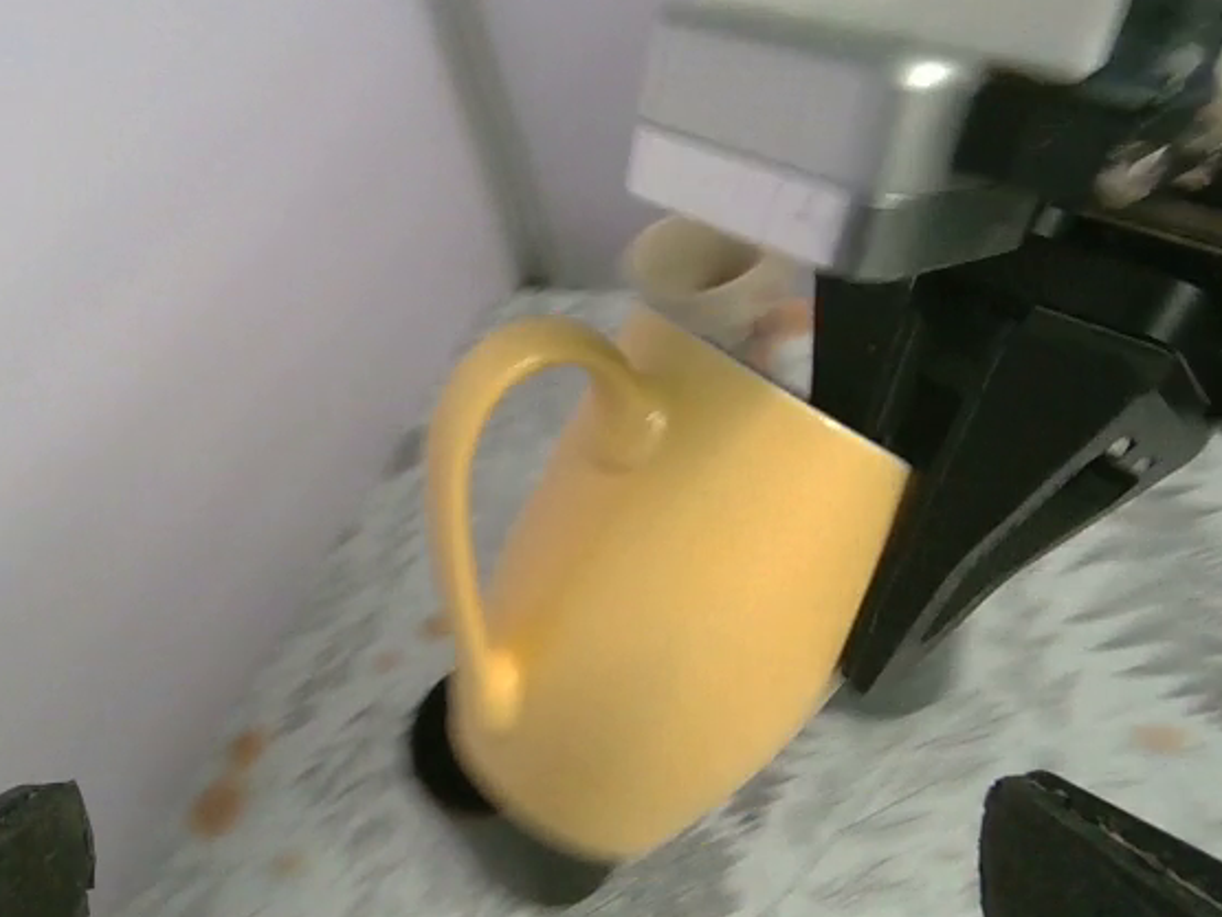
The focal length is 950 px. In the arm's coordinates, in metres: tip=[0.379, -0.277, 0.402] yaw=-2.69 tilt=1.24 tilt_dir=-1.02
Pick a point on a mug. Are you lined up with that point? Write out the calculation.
Mug: pixel (653, 634)
Where the gripper would land, going straight down: below the image
Offset right in the image: about 0.008 m
Offset up in the image: about 0.062 m
Image right, in the arm's axes = (cos(yaw), sin(yaw)) = (cos(-2.69), sin(-2.69)) = (-0.900, -0.436)
Image up, in the arm's axes = (-sin(yaw), cos(yaw)) = (0.436, -0.900)
Move = offset right * image right + offset up * image up = 0.008 * (-0.900, -0.436) + 0.062 * (0.436, -0.900) = (0.020, -0.059) m
New position = tip + move = (0.379, -0.277) + (0.020, -0.059) = (0.399, -0.336) m
Length of the move = sqrt(0.020^2 + (-0.059)^2) = 0.062 m
Lined up (within 0.02 m)? 0.062 >= 0.02, so no
